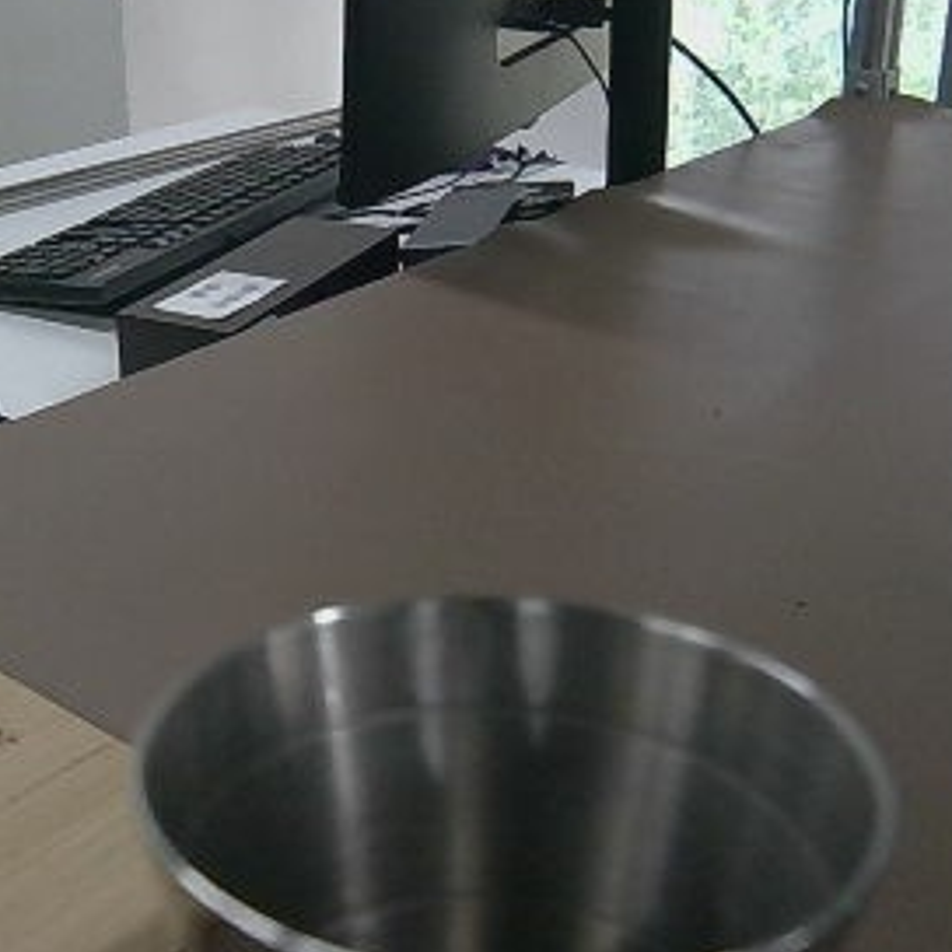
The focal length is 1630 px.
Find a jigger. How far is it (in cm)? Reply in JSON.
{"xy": [523, 869], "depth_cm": 17.2}
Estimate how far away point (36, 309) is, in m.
1.156
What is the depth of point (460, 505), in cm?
64.7
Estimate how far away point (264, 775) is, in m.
0.167
